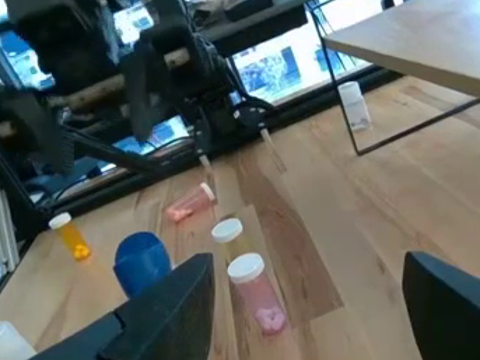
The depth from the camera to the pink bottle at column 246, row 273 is 12.6 in.
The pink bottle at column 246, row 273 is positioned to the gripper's left.
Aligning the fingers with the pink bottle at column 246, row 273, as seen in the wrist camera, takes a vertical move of 4.3 in down.
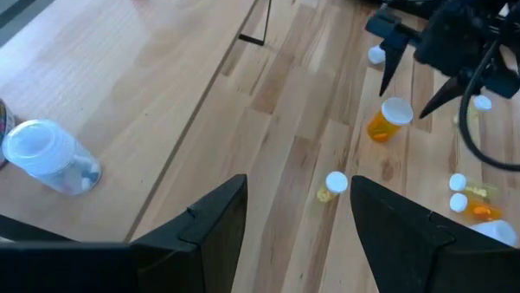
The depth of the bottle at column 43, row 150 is 6.7 in.
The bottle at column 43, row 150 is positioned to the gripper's left.
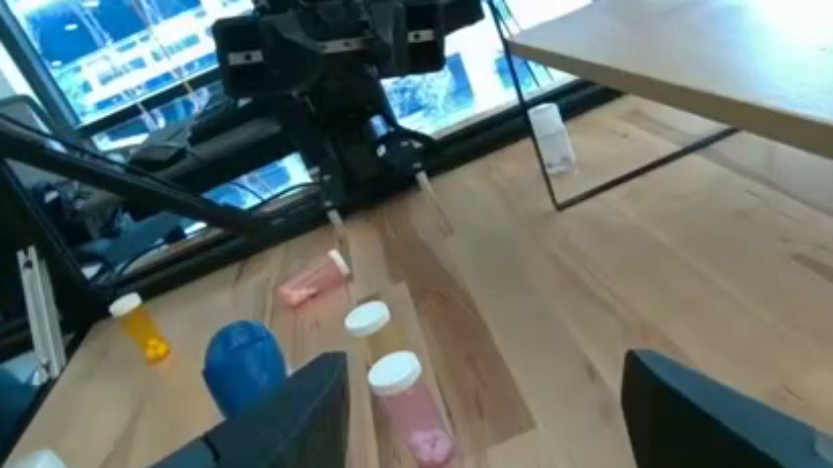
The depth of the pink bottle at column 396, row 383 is 12.6 in.
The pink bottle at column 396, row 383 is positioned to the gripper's left.
